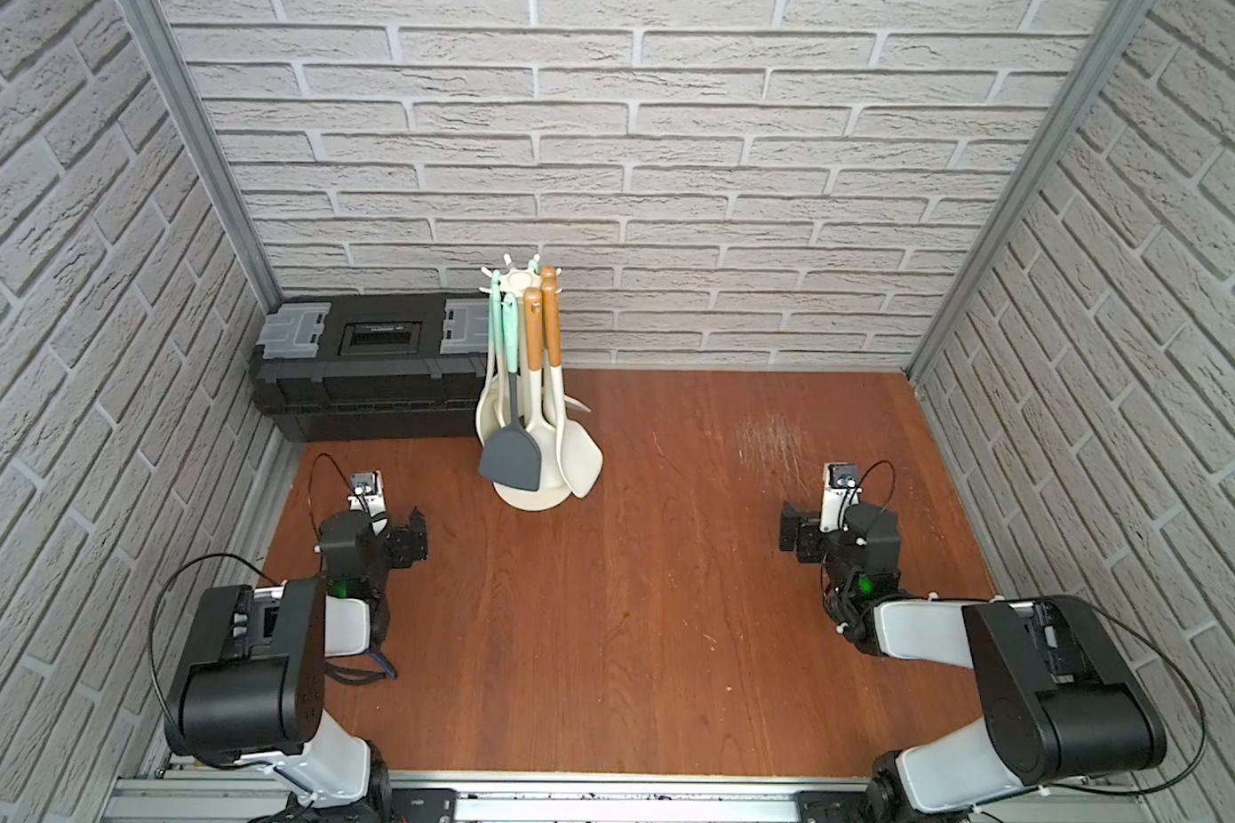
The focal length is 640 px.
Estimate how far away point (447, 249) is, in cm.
107.5
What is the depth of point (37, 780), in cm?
66.2
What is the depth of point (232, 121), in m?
0.91
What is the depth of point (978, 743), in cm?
54.1
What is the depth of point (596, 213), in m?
1.02
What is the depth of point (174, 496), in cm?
88.1
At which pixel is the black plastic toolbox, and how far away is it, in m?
(323, 368), 0.985 m
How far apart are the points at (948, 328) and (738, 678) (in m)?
0.74
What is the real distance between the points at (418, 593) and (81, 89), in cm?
72.9
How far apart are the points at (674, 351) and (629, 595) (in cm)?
50.8
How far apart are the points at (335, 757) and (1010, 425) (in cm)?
103.9
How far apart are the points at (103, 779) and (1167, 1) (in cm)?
153.8
